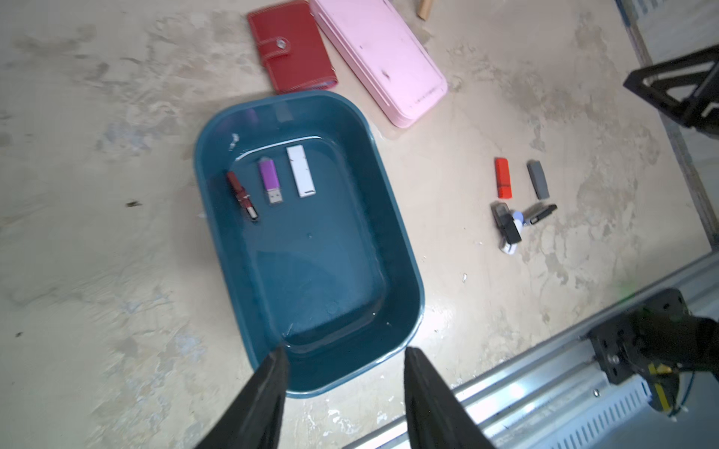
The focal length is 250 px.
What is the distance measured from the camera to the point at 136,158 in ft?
0.847

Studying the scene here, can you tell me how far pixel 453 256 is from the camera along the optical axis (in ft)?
1.070

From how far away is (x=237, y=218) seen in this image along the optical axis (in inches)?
10.16

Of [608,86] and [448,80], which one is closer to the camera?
[448,80]

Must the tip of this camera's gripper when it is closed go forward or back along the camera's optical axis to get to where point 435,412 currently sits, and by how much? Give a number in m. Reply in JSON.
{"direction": "back", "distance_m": 0.030}

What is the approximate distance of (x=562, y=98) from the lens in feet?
1.376

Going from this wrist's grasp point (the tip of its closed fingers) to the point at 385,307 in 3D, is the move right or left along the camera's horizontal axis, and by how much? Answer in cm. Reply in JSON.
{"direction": "right", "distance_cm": 3.9}

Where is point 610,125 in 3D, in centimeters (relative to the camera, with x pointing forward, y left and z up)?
(43.9, -45.4, 15.3)

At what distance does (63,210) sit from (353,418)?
1.130 feet

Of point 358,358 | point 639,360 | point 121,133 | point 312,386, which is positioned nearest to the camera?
point 312,386

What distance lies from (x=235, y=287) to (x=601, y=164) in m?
0.571

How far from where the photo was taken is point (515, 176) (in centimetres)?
37.2

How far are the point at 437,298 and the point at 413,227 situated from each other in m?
0.086

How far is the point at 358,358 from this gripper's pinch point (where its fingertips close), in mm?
155

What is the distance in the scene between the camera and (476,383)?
306 millimetres

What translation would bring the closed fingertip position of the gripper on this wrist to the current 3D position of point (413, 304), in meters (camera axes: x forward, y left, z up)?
(0.148, -0.060, -0.027)

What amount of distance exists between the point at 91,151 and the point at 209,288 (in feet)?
0.567

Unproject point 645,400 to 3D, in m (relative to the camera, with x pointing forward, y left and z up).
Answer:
(0.362, -0.425, -0.245)

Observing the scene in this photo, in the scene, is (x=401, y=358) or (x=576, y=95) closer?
(x=401, y=358)

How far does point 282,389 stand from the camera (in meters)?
0.090

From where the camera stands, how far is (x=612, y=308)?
14.82 inches

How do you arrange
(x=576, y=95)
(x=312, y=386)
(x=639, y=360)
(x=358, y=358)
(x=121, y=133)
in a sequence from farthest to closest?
1. (x=576, y=95)
2. (x=639, y=360)
3. (x=121, y=133)
4. (x=358, y=358)
5. (x=312, y=386)

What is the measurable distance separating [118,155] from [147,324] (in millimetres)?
161

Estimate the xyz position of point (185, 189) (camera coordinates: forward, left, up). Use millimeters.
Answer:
(264, 173, 29)

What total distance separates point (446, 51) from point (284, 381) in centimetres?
43.6

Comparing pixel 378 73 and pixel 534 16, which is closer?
pixel 378 73

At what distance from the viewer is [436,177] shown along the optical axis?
0.338 metres
